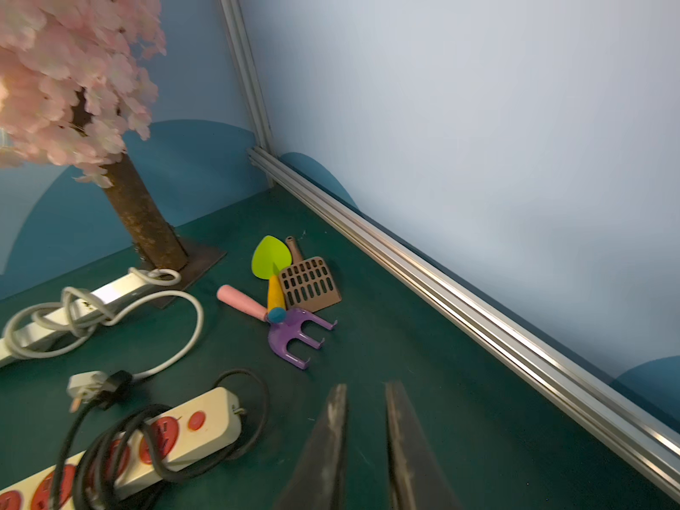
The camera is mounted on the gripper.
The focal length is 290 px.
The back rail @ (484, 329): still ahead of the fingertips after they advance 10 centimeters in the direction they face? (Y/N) Y
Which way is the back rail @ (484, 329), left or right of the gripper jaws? right
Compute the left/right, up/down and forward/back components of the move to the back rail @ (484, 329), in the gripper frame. right by 13.4 centimeters; down by 13.7 centimeters; forward by 18.4 centimeters
